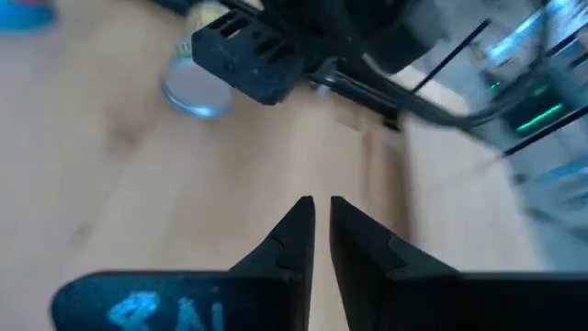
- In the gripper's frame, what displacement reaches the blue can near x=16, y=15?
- 0.253m left, 0.086m up, 0.191m forward
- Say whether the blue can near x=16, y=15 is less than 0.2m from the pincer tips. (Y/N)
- N
